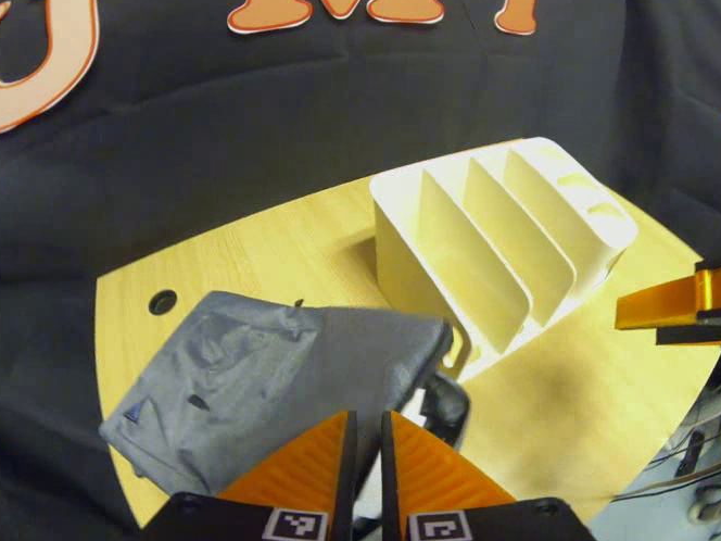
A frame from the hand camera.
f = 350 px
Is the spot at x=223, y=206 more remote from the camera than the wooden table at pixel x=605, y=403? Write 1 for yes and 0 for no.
1
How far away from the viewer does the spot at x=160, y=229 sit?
23 in
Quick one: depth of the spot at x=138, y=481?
12 in
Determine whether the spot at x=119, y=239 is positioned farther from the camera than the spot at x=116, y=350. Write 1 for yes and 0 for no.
1
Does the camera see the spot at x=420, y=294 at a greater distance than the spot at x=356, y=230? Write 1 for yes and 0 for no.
0
